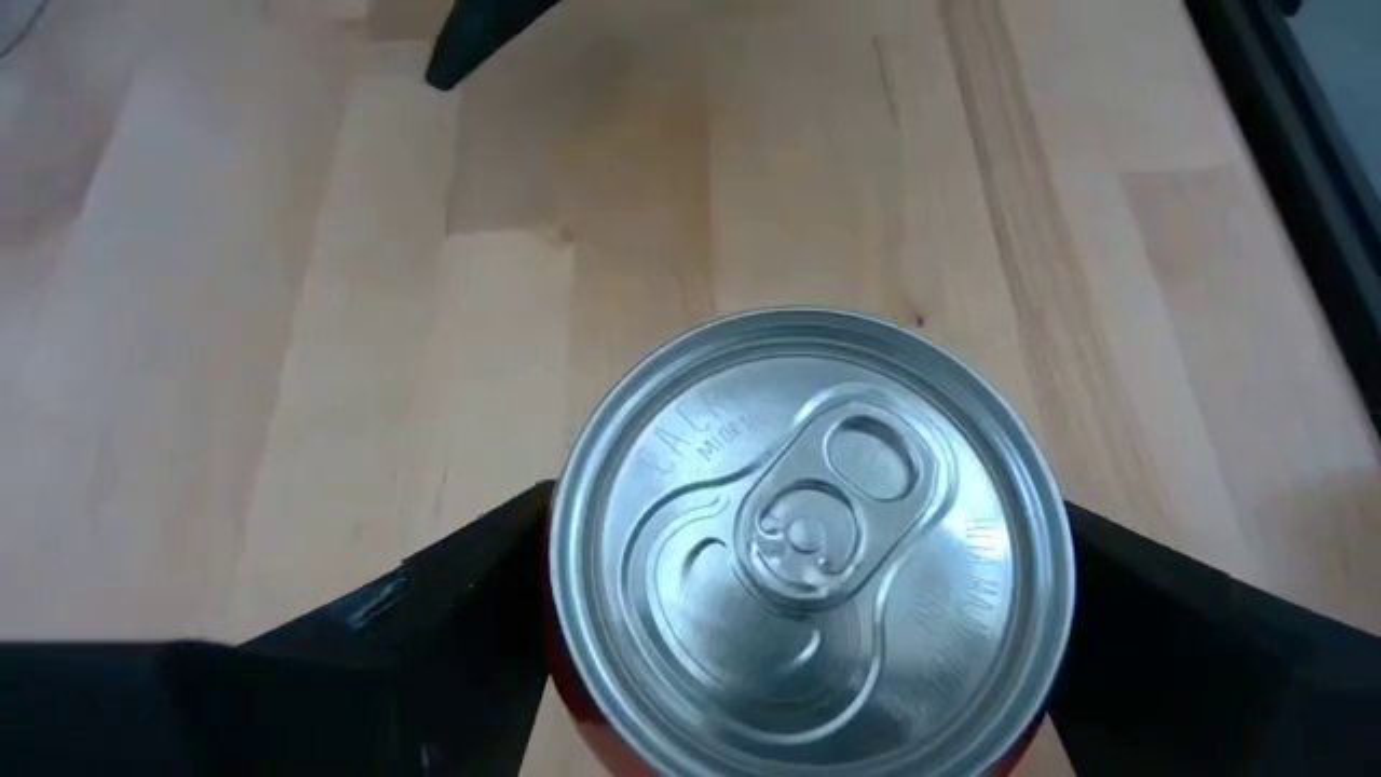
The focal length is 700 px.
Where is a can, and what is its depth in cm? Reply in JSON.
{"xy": [812, 551], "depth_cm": 7.8}
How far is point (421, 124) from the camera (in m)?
0.27
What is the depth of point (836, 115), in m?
0.26
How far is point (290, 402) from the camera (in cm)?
22.0
